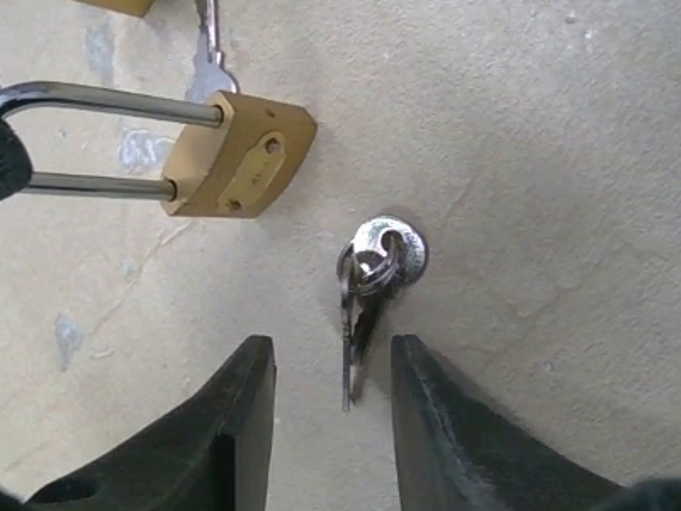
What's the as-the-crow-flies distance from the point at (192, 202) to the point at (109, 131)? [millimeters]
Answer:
75 mm.
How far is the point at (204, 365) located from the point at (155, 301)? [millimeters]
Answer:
27 mm.
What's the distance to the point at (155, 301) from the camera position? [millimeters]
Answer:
209 mm.
